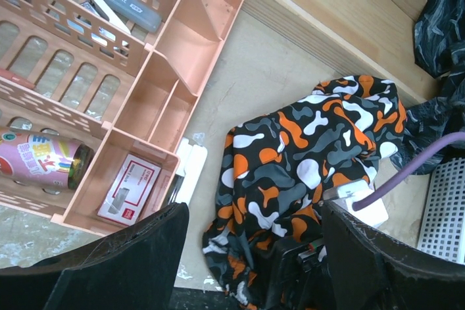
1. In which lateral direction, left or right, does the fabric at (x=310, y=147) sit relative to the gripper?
right
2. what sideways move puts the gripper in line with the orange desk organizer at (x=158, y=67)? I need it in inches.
left 4.0 inches
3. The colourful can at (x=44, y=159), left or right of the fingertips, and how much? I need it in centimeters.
left 18.3 centimeters
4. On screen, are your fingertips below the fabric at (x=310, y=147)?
yes
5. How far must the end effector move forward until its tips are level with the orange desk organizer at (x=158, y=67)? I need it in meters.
about 0.175 meters
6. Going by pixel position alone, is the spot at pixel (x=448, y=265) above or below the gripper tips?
below
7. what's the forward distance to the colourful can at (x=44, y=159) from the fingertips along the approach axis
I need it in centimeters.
about 8.0 centimeters
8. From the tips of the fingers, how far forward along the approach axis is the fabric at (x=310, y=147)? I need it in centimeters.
about 17.5 centimeters
